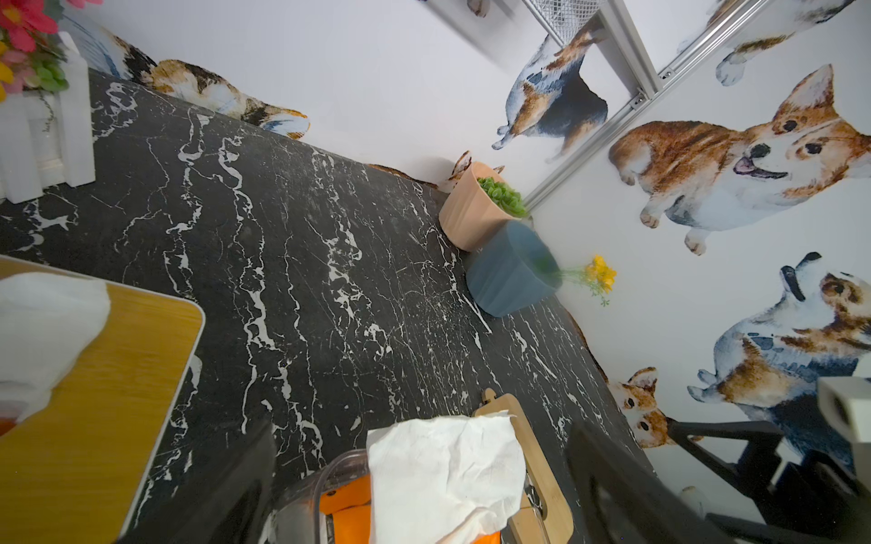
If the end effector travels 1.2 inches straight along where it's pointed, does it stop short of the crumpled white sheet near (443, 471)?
Yes.
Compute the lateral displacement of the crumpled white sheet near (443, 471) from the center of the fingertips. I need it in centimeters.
1.2 centimeters right.
